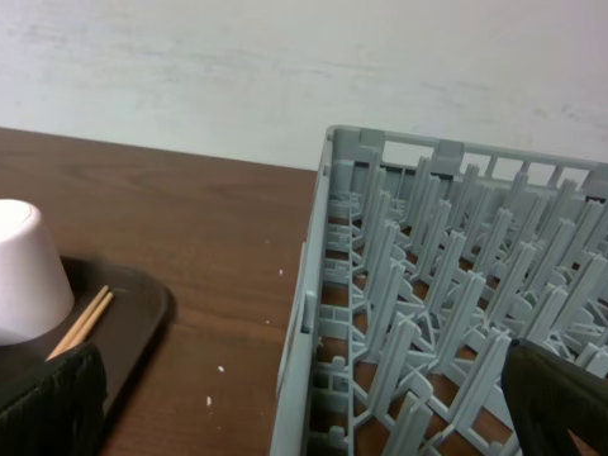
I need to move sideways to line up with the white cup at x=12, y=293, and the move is 18.8cm to the left.
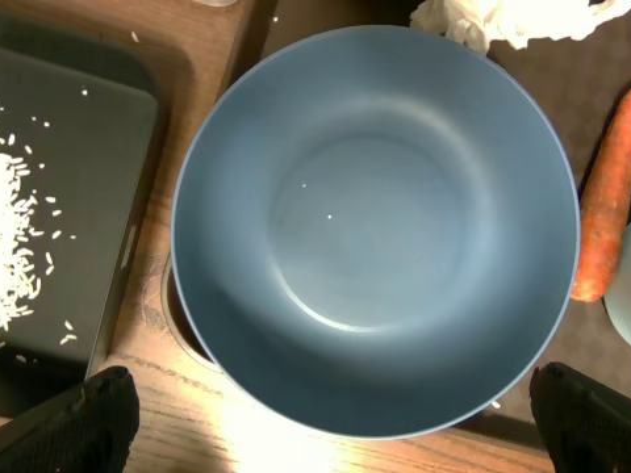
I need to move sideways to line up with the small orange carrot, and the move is 16.0cm to the right.
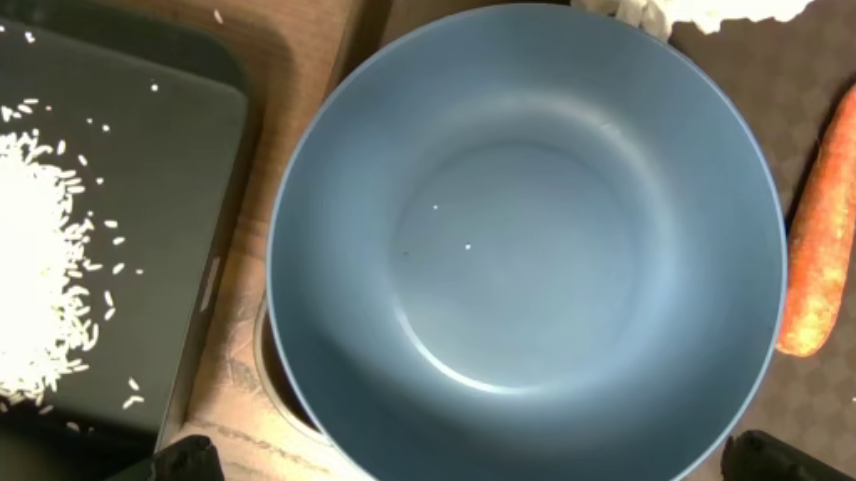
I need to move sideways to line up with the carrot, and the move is 16.1cm to the right.
